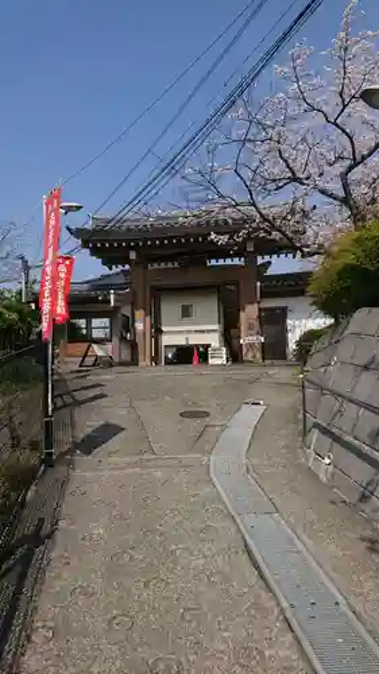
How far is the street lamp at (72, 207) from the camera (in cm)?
958.6
